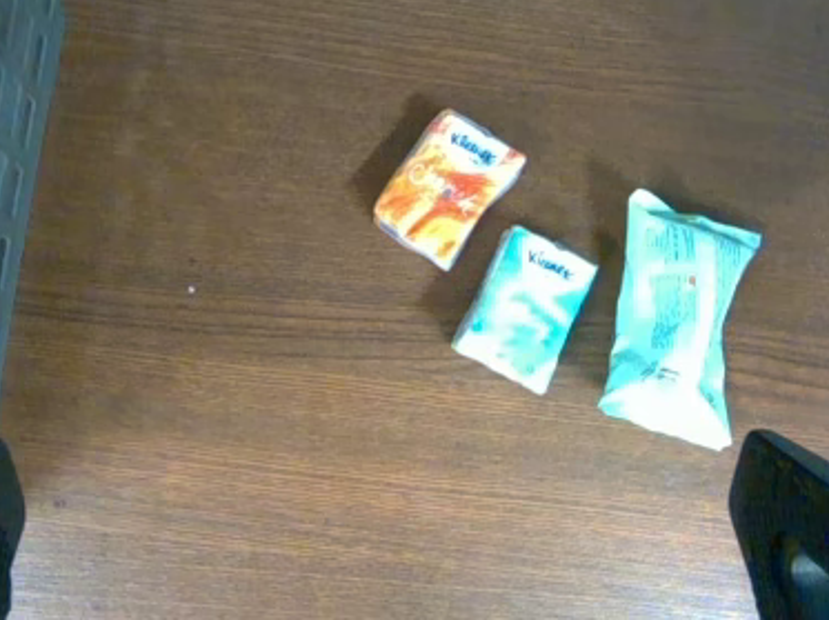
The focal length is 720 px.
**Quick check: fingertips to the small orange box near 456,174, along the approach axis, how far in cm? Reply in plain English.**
Still 29.6 centimeters.

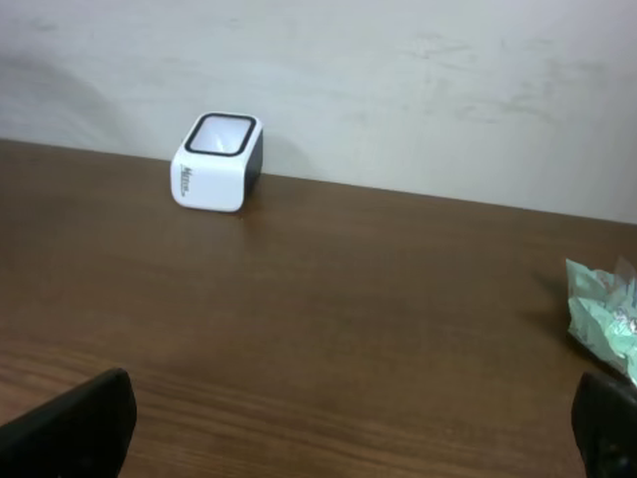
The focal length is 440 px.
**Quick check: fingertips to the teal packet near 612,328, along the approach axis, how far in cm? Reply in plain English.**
Still 20.3 centimeters.

